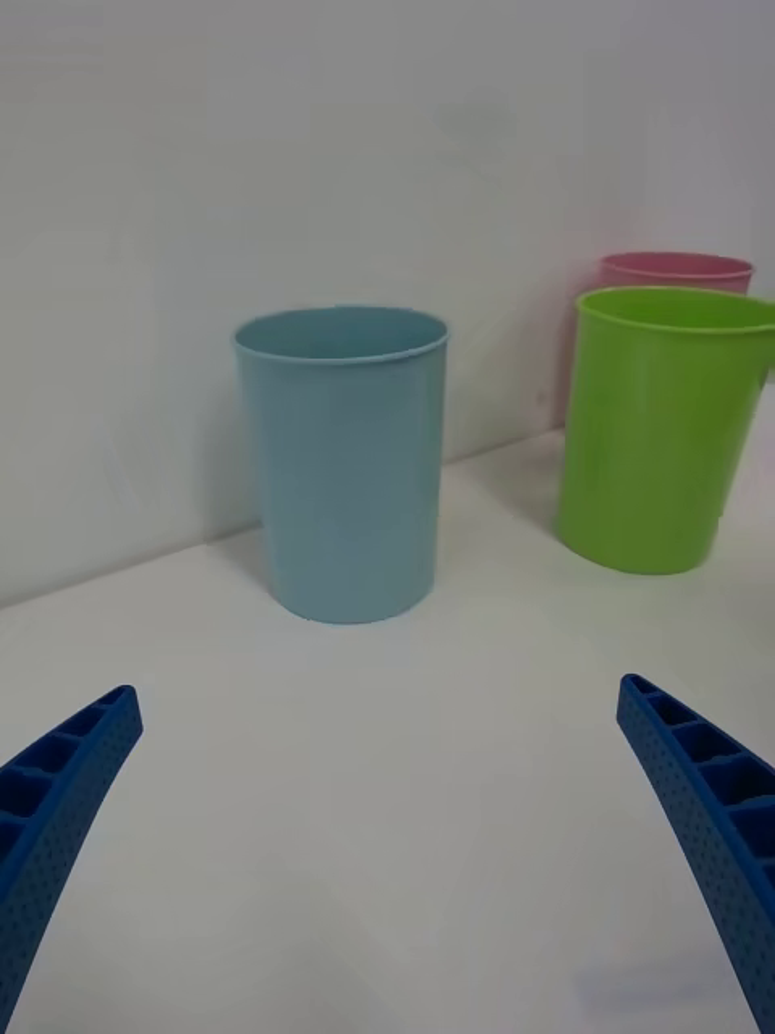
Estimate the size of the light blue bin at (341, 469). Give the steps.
Real size ≈ 26.5 cm
Opposite edges: (341, 306), (341, 624)
Size in the image = 624 − 306 = 318 px
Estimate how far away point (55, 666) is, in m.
0.493
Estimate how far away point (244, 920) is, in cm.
31.5
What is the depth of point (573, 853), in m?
0.340
